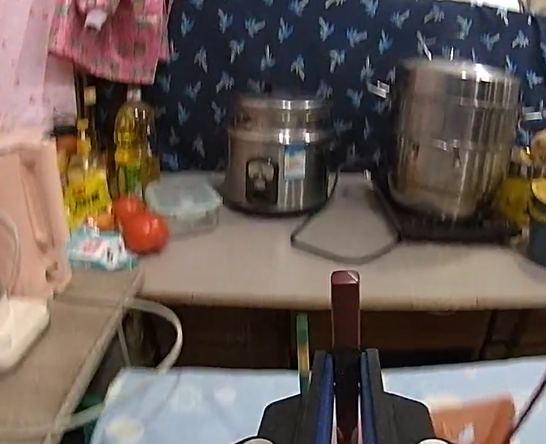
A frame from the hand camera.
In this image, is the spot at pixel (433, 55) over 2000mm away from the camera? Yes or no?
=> No.
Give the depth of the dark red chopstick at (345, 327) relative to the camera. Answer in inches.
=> Approximately 4.3in.
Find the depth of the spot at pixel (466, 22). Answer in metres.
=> Approximately 1.042m.
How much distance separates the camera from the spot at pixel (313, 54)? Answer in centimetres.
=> Approximately 111.7cm.
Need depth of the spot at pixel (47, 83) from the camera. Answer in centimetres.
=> Approximately 98.1cm.
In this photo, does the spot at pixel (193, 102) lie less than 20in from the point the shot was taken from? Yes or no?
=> No.
